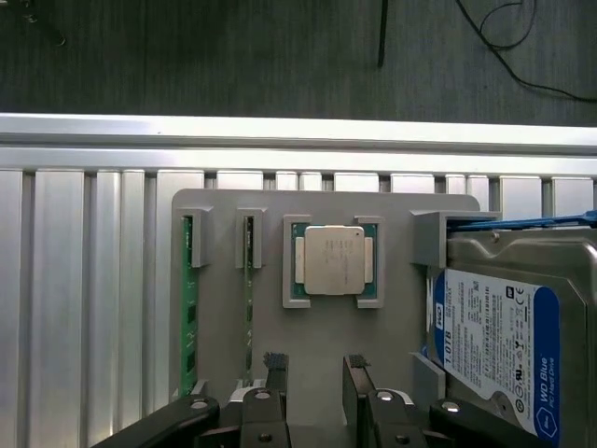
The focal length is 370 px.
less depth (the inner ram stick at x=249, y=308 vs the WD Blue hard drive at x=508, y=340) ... WD Blue hard drive
